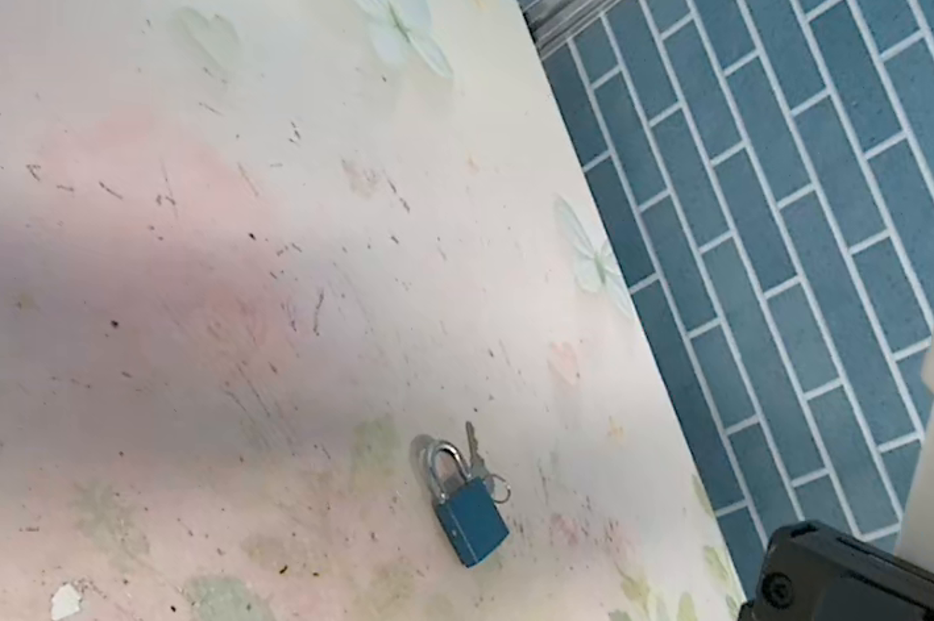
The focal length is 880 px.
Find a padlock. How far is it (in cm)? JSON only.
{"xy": [470, 516], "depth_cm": 47.3}
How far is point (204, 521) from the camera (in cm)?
35.4
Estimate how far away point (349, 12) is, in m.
0.575
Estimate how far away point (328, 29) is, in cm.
54.7
